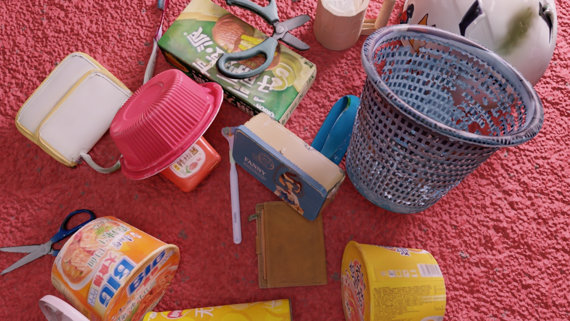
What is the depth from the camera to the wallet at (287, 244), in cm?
63.0
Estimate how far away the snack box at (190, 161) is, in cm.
63.9
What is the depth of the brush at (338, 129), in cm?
64.2
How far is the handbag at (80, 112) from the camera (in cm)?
66.3
